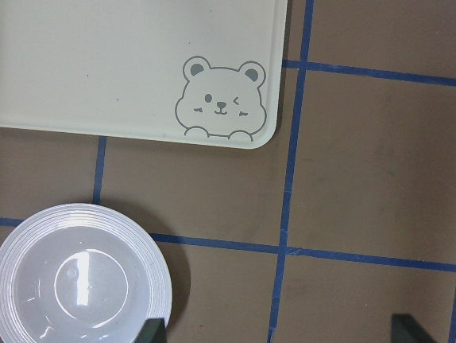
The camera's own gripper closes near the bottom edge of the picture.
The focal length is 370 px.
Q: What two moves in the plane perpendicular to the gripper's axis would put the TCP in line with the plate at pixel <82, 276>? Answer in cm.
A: 22.7 cm left, 8.0 cm down
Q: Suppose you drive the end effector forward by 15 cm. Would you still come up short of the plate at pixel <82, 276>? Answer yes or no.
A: yes
